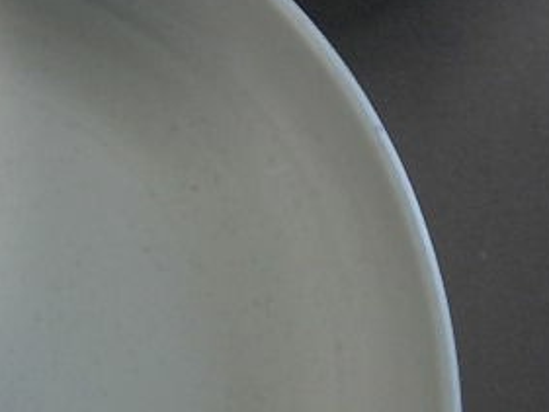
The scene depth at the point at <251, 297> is 6.8 inches.
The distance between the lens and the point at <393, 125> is 7.0 inches.
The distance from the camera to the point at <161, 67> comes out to 6.9 inches.
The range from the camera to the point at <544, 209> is 6.9 inches.
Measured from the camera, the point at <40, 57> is 7.1 inches away.
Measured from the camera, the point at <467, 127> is 7.0 inches away.
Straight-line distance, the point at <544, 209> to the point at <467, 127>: 0.9 inches.
